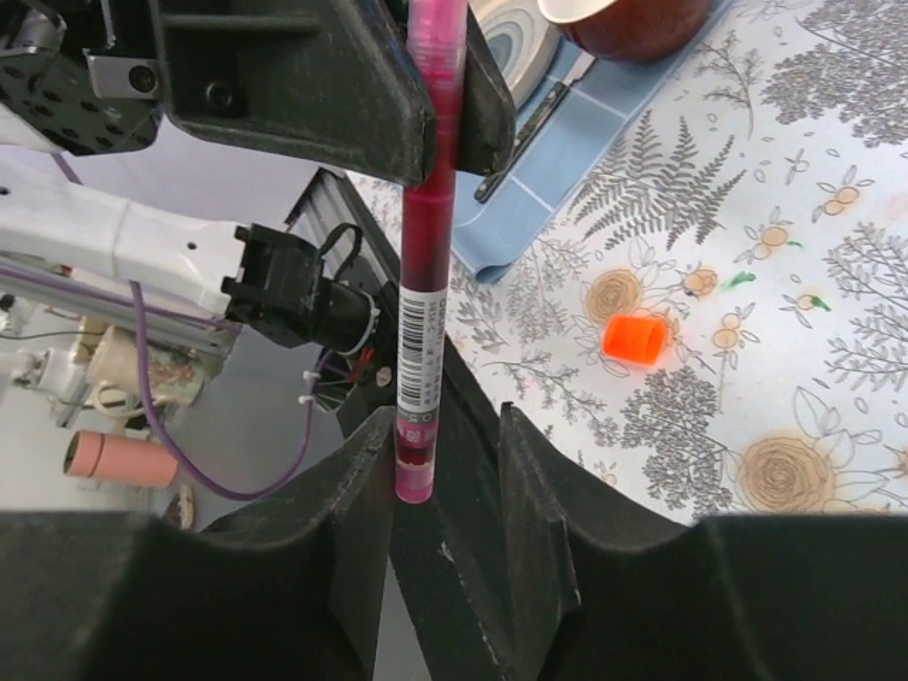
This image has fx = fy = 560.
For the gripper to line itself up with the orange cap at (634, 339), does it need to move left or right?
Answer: Right.
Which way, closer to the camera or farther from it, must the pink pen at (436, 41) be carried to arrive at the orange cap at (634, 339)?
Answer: Farther.
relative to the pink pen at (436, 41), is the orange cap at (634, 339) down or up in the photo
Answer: Down.
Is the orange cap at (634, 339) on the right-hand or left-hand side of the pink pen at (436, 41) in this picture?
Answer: Right.
